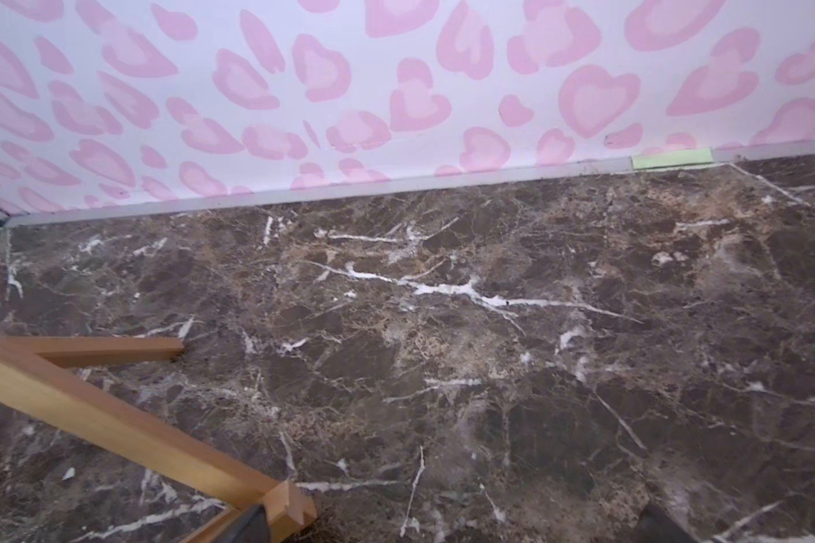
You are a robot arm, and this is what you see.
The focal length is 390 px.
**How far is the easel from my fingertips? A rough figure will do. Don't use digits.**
Nine inches.

